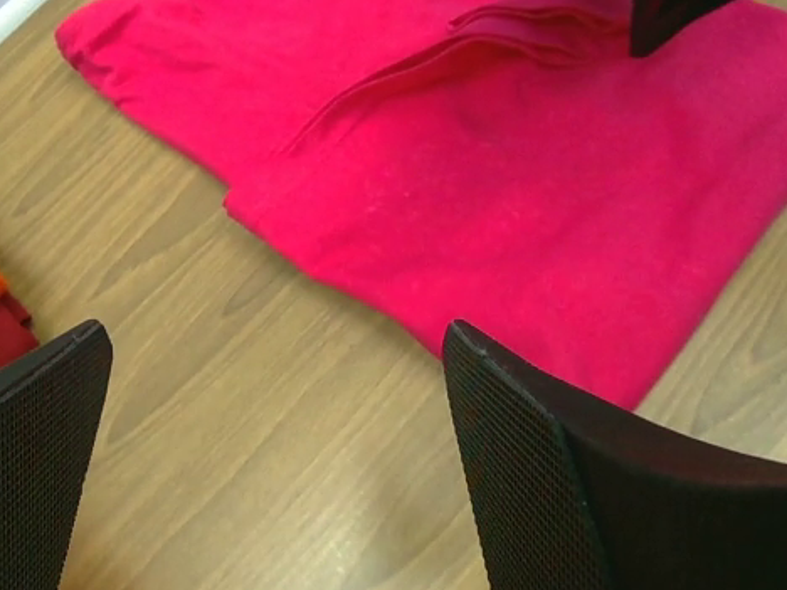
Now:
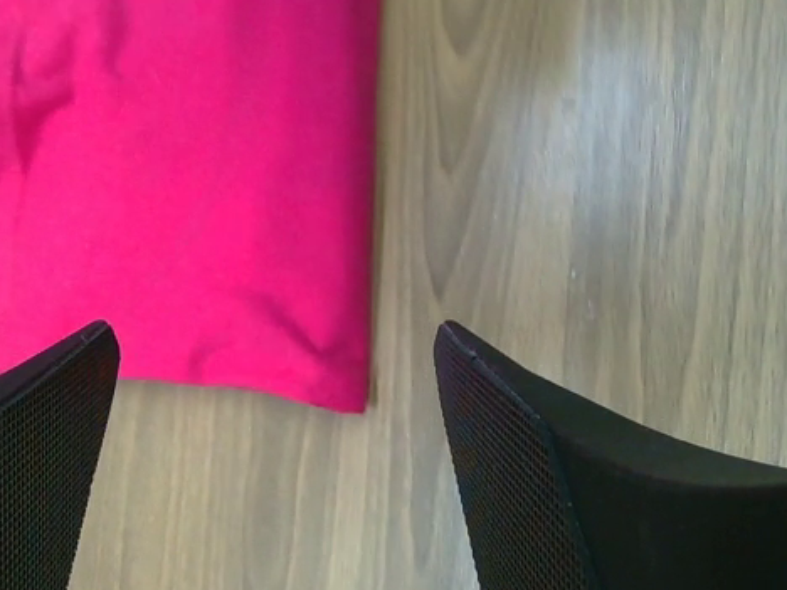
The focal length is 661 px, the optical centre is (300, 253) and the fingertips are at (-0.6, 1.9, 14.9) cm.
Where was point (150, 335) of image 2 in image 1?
[421, 297]
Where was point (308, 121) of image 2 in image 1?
[674, 252]
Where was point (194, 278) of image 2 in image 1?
[487, 283]
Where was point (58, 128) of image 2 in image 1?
[441, 93]
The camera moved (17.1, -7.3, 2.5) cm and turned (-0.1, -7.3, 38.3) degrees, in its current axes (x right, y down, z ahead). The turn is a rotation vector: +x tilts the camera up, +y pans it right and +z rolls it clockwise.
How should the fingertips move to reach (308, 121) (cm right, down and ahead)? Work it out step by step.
Same point in image 1: (674, 252)
Lens distortion: small
With the camera's turn undone = (674, 252) rotated by (0.1, 7.3, -38.3) degrees = (697, -28)
Shift in x = 697 - 308 = 389 px
Pixels from centre = 697 - 300 = 397 px
Depth = (focal length × move right - pixels from centre × move ahead) / shift = (661 × 17.1 - 397 × 2.5) / 389 = (11303.1 - 992.5) / 389 = 10310.6 / 389 = 26.5 cm
Right of the camera = (x - centre x) × depth / focal length = (308 - 300) × 26.5 / 661 = 0.3 cm
Down from the camera = (y - centre y) × depth / focal length = (121 - 253) × 26.5 / 661 = -5.3 cm
From the fingertips = (right, down, depth) - fingertips = (0.3, -5.3, 26.5) - (-0.6, 1.9, 14.9) = (0.9, -7.2, 11.6) cm
Between the fingers? no
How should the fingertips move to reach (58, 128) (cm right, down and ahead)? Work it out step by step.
Same point in image 1: (441, 93)
Lens distortion: small
With the camera's turn undone = (441, 93) rotated by (0.1, 7.3, -38.3) degrees = (390, 6)
Shift in x = 390 - 58 = 332 px
Pixels from centre = 390 - 300 = 90 px
Depth = (focal length × move right - pixels from centre × move ahead) / shift = (661 × 17.1 - 90 × 2.5) / 332 = (11303.1 - 225) / 332 = 11078.1 / 332 = 33.4 cm
Right of the camera = (x - centre x) × depth / focal length = (58 - 300) × 33.4 / 661 = -12.2 cm
Down from the camera = (y - centre y) × depth / focal length = (128 - 253) × 33.4 / 661 = -6.3 cm
From the fingertips = (right, down, depth) - fingertips = (-12.2, -6.3, 33.4) - (-0.6, 1.9, 14.9) = (-11.6, -8.2, 18.5) cm
Between the fingers? no
